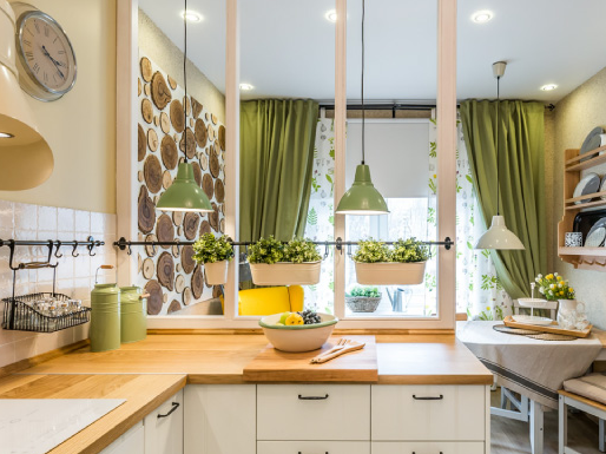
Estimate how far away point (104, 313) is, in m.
1.88
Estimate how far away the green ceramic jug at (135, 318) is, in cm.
202.9
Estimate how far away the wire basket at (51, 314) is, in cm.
153.3
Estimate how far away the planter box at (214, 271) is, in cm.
199.1
